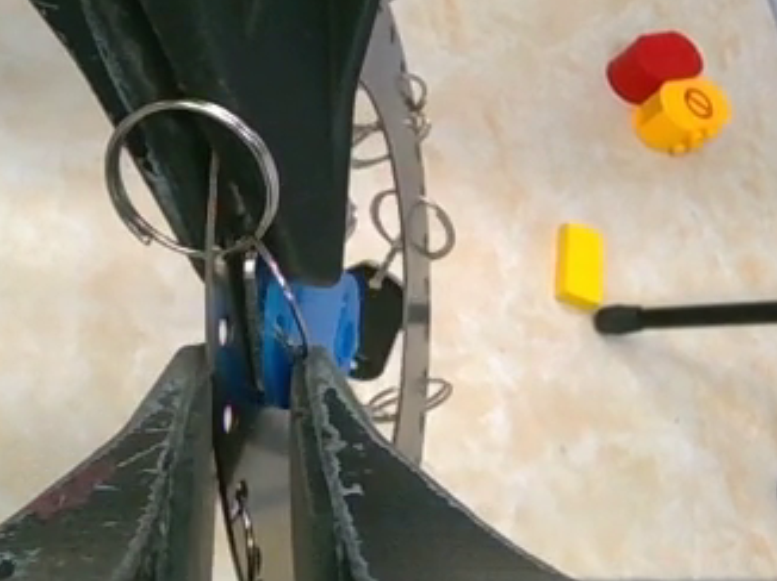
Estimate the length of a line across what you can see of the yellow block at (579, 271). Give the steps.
Real span ~ 5.3 cm
Edge pixels: (579, 225), (579, 308)
Span in pixels = 308 - 225 = 83 px
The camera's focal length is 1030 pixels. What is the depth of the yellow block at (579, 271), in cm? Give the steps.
Depth = focal length * real span / span in pixels = 1030 * 5.3 / 83 = 65.8 cm
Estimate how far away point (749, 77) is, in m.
0.79
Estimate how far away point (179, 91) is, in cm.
13.1
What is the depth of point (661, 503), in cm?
57.9
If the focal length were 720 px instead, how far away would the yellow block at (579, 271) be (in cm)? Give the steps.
Depth = focal length * real span / span in pixels = 720 * 5.3 / 83 = 46.0 cm
